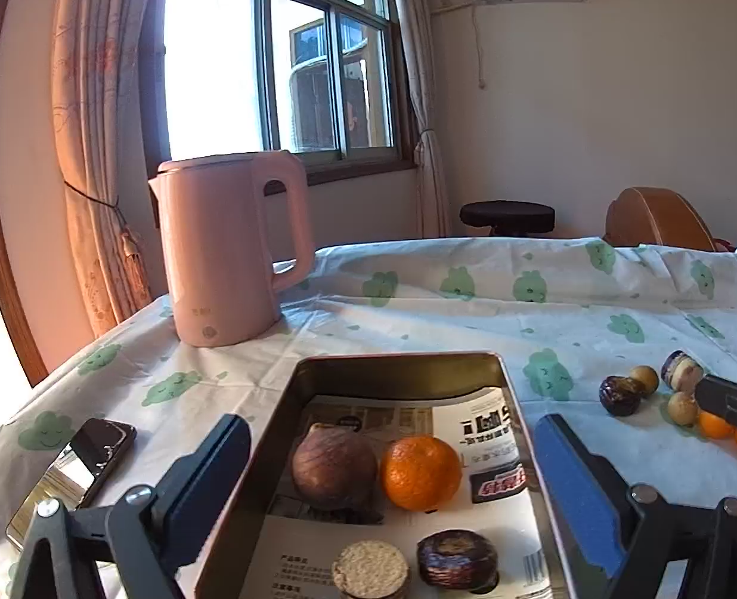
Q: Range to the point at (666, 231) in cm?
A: The distance between the lens and the point at (666, 231) is 100.0 centimeters.
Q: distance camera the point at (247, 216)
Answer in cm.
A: In this image, the depth of the point at (247, 216) is roughly 38.0 centimeters.
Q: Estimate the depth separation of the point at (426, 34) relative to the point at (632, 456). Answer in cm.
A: The distance from the camera to the point at (426, 34) exceeds that to the point at (632, 456) by 177.2 centimeters.
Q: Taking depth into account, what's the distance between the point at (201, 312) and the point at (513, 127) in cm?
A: The distance from the point at (201, 312) to the point at (513, 127) is 245.9 centimeters.
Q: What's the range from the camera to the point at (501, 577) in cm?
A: In this image, the depth of the point at (501, 577) is roughly 13.0 centimeters.
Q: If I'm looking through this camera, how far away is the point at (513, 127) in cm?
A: In camera coordinates, the point at (513, 127) has a depth of 217.2 centimeters.
